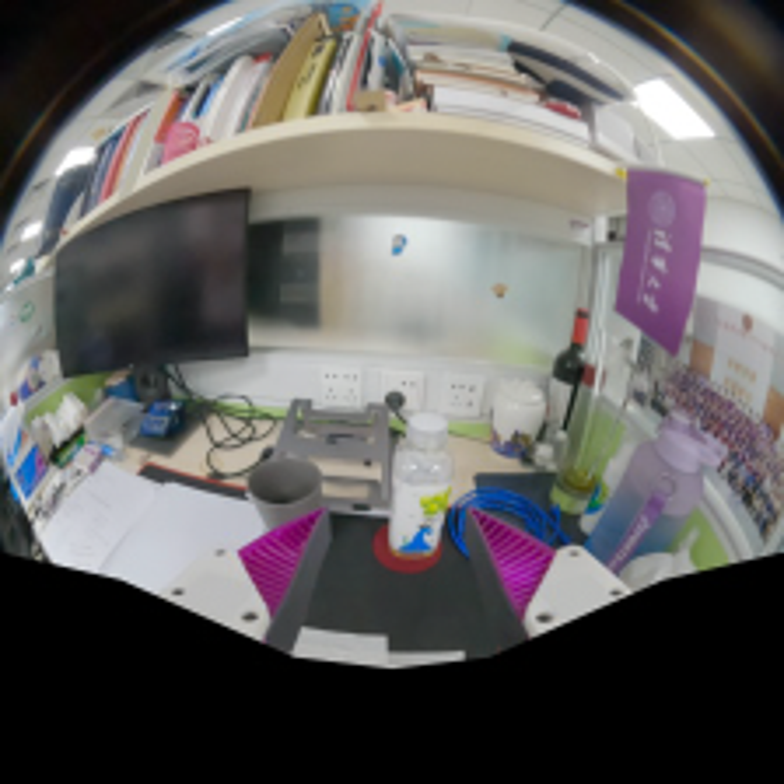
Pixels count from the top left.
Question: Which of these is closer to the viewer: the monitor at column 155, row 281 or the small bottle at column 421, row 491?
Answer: The small bottle, it seems.

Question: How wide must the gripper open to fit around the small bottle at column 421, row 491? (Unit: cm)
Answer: 5.2 centimeters

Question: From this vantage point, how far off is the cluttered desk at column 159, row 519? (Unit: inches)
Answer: Looks like 12.5 inches.

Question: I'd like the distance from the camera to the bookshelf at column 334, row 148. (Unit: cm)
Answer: Estimated at 28.7 centimeters.

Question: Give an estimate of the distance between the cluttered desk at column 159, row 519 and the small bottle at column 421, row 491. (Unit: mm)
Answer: That's roughly 392 millimeters.

